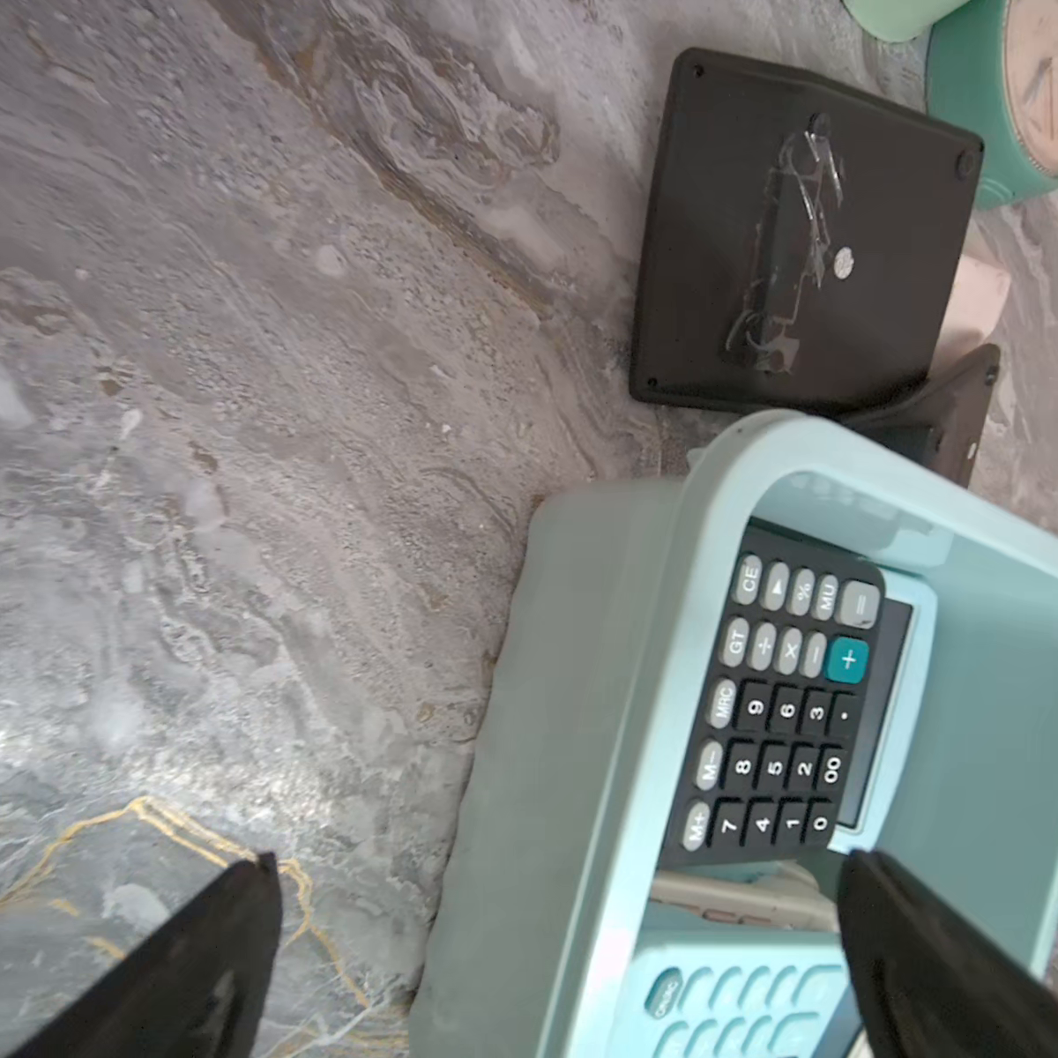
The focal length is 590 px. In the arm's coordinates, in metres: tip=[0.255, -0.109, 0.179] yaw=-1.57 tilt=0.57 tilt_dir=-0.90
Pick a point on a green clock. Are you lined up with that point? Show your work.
Green clock: pixel (1023, 56)
Where the gripper would land: (375, 627)
Error right in the image ~ 0.334 m
Error up in the image ~ 0.259 m
Image right, in the arm's axes = (cos(yaw), sin(yaw)) = (cos(-1.57), sin(-1.57)) = (0.001, -1.000)
Image up, in the arm's axes = (-sin(yaw), cos(yaw)) = (1.000, 0.001)
Move = error right * image right + error up * image up = 0.334 * (0.001, -1.000) + 0.259 * (1.000, 0.001) = (0.259, -0.334) m
Goal = tip + move = (0.255, -0.109) + (0.259, -0.334) = (0.514, -0.443) m
Length of the move = sqrt(0.259**2 + (-0.334)**2) = 0.423 m
Lined up (within 0.02 m)? 0.423 >= 0.02, so no
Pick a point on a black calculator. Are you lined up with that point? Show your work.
Black calculator: pixel (793, 692)
Where the gripper would land: (375, 627)
Error right in the image ~ 0.139 m
Error up in the image ~ -0.021 m
Image right, in the arm's axes = (cos(yaw), sin(yaw)) = (cos(-1.57), sin(-1.57)) = (0.001, -1.000)
Image up, in the arm's axes = (-sin(yaw), cos(yaw)) = (1.000, 0.001)
Move = error right * image right + error up * image up = 0.139 * (0.001, -1.000) + (-0.021) * (1.000, 0.001) = (-0.021, -0.139) m
Goal = tip + move = (0.255, -0.109) + (-0.021, -0.139) = (0.234, -0.248) m
Length of the move = sqrt((-0.021)**2 + (-0.139)**2) = 0.141 m
Lined up (within 0.02 m)? 0.141 >= 0.02, so no
